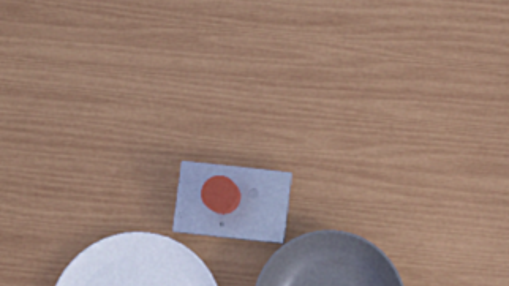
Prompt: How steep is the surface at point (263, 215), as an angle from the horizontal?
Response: 0 degrees.

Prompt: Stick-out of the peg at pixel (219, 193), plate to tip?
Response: 0.036 metres.

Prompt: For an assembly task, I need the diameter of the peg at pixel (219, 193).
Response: 0.041 metres.

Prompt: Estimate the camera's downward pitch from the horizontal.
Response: 79 degrees.

